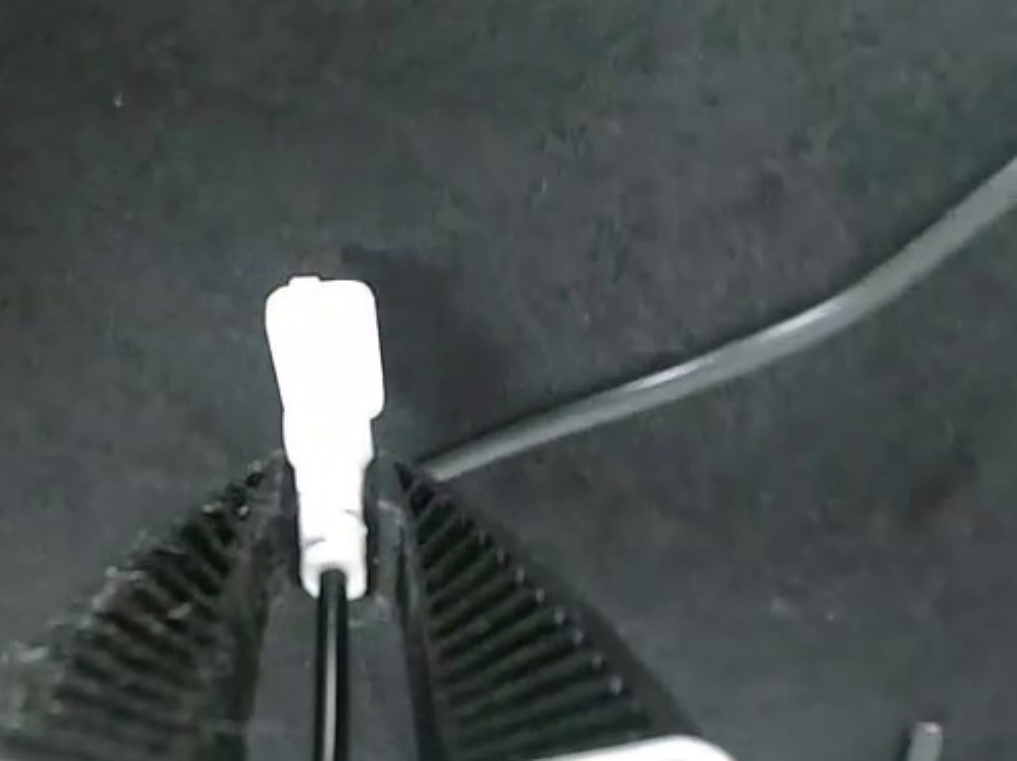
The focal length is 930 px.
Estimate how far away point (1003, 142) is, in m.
0.125
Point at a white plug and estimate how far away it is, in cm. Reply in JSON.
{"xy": [324, 369], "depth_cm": 12.5}
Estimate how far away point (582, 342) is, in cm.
14.4
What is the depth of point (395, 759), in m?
0.197
